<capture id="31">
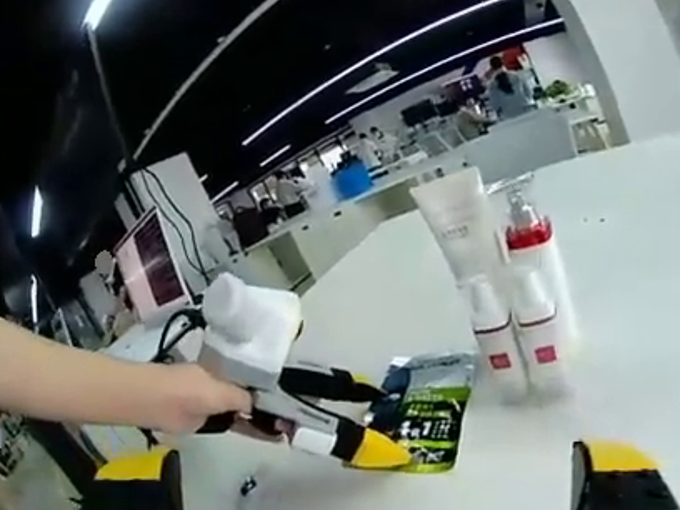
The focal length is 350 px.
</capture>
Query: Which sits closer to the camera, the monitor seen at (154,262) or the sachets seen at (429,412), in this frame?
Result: The sachets.
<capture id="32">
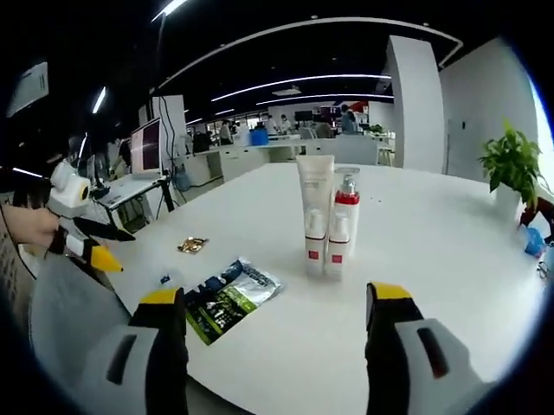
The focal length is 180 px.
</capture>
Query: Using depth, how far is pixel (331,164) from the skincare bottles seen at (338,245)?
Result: Approx. 4.7 in.
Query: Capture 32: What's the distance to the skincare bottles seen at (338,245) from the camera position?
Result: Approx. 9.3 in.
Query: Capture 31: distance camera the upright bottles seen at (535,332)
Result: Approx. 8.3 in.
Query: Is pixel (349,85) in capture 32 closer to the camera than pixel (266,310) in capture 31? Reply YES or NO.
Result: NO.
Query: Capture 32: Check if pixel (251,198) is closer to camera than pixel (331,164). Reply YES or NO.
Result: NO.
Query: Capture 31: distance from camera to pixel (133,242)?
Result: Approx. 30.2 in.
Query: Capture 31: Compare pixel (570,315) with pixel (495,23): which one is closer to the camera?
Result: Pixel (570,315).
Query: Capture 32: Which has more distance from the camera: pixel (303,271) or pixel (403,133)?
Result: Pixel (403,133).
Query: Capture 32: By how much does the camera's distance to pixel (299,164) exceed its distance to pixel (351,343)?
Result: Approx. 4.8 in.
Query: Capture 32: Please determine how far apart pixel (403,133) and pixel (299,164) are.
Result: Approx. 100.1 in.
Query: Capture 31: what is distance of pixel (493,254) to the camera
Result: Approx. 10.5 in.
